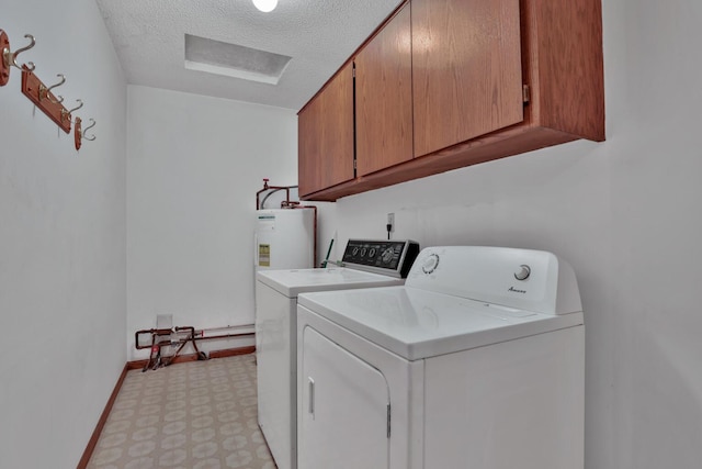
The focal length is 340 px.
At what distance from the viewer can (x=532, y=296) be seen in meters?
1.00

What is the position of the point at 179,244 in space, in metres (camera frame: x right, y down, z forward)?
(-1.70, 0.10, 3.37)

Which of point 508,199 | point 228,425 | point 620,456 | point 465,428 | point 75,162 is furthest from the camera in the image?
point 228,425

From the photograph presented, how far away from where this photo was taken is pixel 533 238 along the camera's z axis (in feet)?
4.04

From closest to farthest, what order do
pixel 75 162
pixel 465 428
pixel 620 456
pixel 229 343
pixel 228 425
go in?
pixel 465 428
pixel 620 456
pixel 75 162
pixel 228 425
pixel 229 343

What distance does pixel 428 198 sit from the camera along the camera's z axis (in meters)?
1.76

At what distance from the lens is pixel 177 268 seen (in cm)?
334

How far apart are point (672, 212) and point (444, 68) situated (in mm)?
793

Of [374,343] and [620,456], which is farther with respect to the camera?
[620,456]

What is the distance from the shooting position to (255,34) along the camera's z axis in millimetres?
2408

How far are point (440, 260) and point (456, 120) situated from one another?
548 mm

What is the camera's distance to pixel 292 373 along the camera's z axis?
4.77ft

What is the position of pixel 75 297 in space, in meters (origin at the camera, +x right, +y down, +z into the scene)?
(-1.35, 0.31, 1.67)

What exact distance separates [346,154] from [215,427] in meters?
1.88

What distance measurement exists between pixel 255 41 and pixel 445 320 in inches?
97.0

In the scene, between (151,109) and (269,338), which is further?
(151,109)

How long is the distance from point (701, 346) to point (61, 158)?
232cm

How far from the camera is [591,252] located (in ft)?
3.48

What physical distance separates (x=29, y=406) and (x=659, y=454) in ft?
6.37

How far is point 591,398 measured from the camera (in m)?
1.05

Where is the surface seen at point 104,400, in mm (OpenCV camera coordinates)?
(-1620, 1089, 2240)

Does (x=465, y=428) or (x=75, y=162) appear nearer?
(x=465, y=428)

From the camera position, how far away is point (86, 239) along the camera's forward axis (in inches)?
73.7
